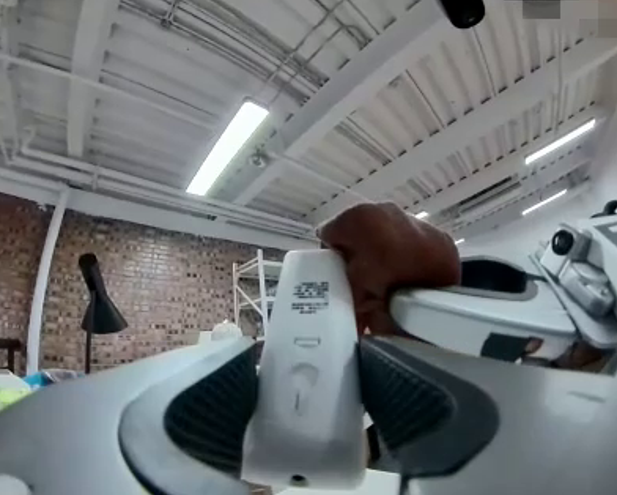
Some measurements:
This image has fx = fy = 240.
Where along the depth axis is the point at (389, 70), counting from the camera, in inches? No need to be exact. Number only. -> 60
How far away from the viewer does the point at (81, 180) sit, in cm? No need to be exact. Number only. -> 176
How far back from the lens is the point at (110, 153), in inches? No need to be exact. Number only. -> 81
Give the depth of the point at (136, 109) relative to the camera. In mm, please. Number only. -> 1689
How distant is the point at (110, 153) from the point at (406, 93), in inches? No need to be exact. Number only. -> 130
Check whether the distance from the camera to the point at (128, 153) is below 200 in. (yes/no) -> yes
